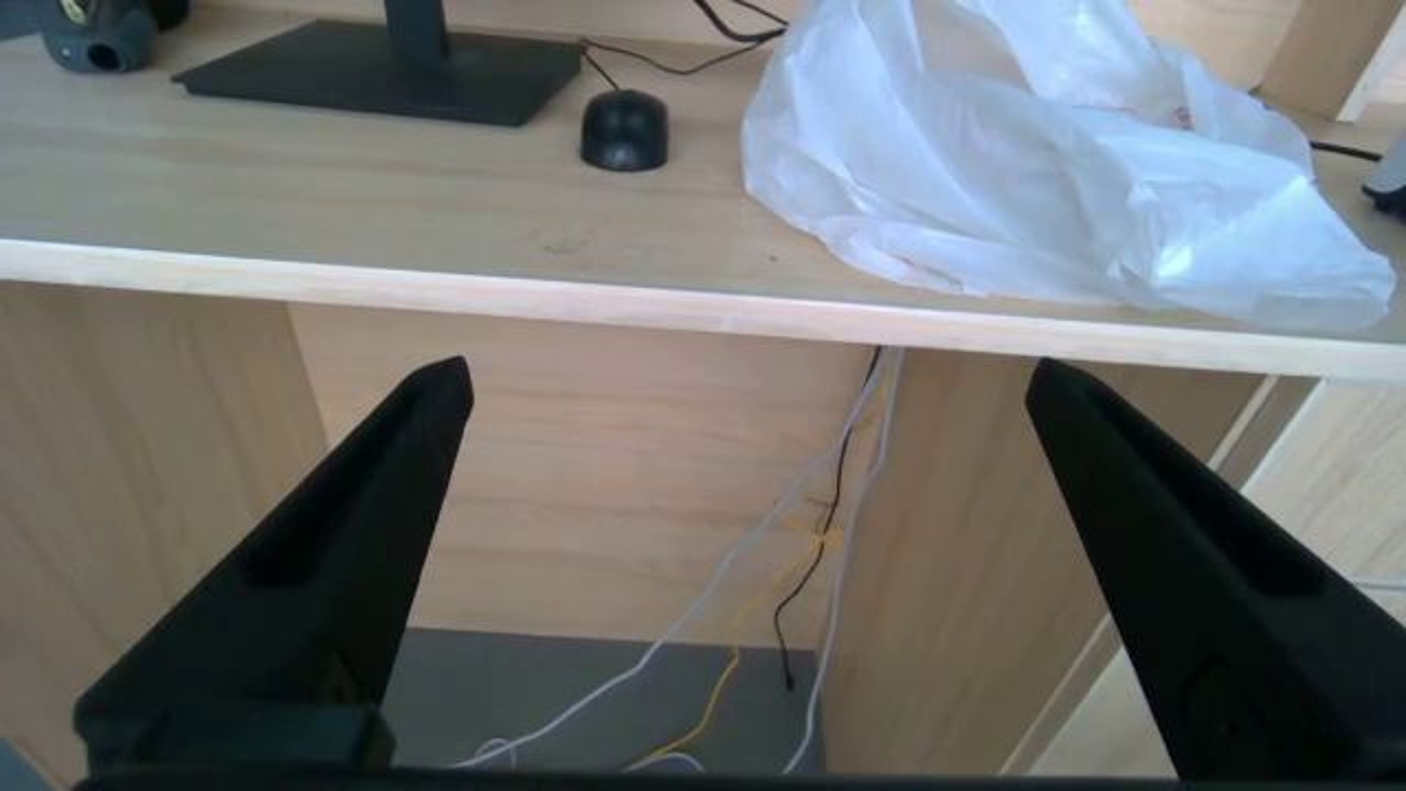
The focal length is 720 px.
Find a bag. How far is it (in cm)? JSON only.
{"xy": [1013, 154], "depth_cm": 25.9}
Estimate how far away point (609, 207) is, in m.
0.364
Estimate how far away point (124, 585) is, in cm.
66.4
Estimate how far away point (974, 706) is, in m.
0.604
